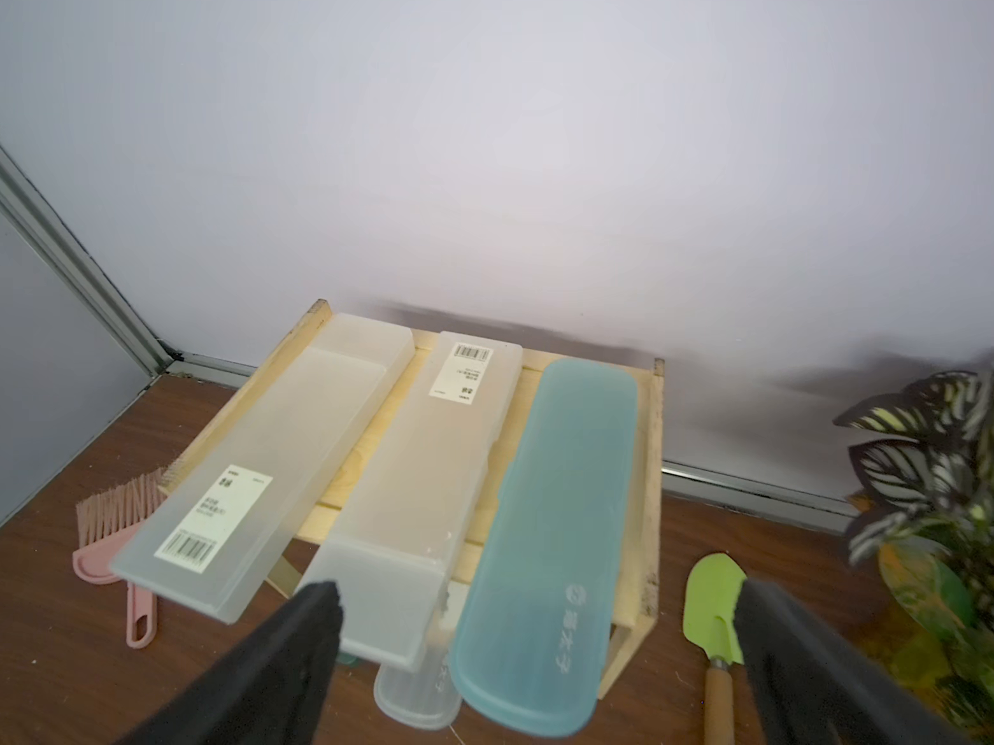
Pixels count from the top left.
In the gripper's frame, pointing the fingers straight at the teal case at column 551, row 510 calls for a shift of 0.7 inches right and 4.4 inches down.
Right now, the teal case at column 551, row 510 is 7.2 inches from the gripper tips.
